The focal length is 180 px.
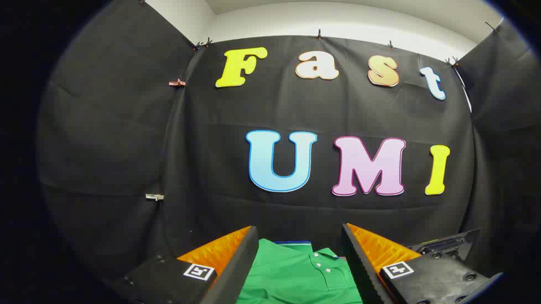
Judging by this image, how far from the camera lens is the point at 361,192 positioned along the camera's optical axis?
0.717 m

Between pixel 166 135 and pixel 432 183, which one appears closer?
pixel 432 183

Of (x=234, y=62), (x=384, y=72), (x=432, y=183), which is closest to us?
(x=432, y=183)

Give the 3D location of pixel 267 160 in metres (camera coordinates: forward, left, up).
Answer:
(0.816, 0.015, -0.042)

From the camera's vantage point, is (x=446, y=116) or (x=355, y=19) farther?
(x=355, y=19)

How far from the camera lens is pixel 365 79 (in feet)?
2.550

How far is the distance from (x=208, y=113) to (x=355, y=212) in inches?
36.65

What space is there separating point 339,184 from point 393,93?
2.087ft

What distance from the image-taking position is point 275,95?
848 millimetres

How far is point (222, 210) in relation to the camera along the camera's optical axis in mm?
834

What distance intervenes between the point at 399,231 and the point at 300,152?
698mm

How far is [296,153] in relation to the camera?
0.797 m

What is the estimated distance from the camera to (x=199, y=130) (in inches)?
35.35

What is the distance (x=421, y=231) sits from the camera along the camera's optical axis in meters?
0.596

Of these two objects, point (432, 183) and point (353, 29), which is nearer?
point (432, 183)

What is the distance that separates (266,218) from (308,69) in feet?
2.933

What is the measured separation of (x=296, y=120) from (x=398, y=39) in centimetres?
108.8

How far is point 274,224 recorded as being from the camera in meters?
0.777

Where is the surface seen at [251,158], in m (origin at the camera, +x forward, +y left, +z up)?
(0.830, 0.090, -0.037)

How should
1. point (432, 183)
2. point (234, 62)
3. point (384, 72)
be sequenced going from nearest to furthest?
1. point (432, 183)
2. point (384, 72)
3. point (234, 62)

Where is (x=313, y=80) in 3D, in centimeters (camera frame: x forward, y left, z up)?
(82.6, -20.8, 42.2)

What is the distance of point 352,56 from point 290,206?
99.9 centimetres

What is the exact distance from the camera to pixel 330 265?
26.7 cm
